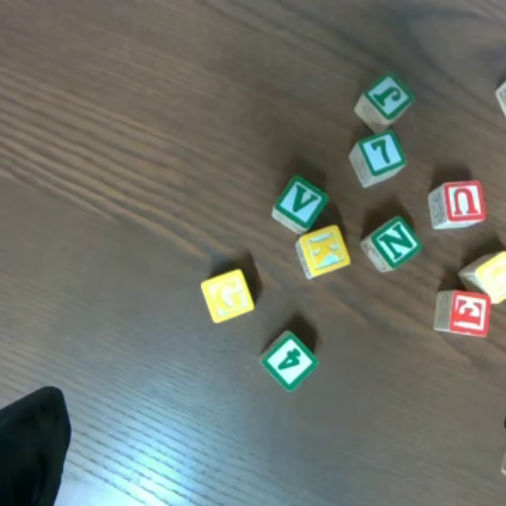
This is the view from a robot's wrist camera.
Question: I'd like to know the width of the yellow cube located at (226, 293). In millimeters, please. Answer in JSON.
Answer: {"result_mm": 30}

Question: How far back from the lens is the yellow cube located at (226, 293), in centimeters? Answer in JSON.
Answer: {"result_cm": 31.8}

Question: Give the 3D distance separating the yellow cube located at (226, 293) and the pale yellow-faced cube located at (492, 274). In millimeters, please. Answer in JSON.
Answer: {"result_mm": 194}

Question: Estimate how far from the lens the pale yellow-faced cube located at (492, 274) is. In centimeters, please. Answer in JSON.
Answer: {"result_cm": 33.5}

